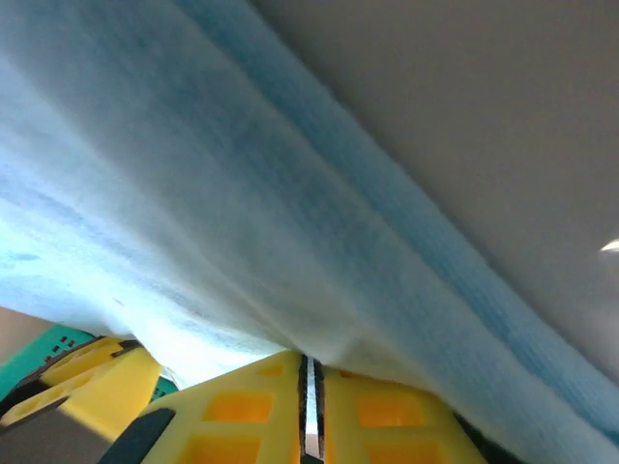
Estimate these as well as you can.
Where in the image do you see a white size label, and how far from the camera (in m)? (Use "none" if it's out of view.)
none

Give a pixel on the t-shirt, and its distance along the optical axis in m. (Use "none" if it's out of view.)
(242,193), 0.059 meters

